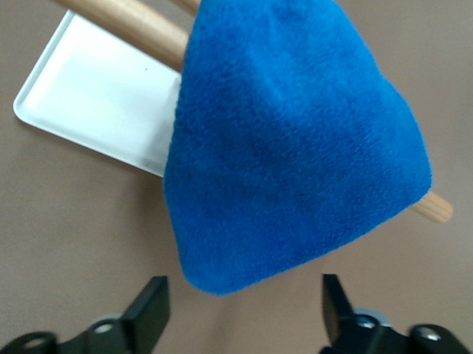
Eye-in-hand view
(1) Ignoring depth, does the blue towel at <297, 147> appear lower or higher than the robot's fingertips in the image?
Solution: Higher.
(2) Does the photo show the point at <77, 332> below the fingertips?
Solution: Yes.
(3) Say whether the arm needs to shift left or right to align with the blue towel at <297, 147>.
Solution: Right.
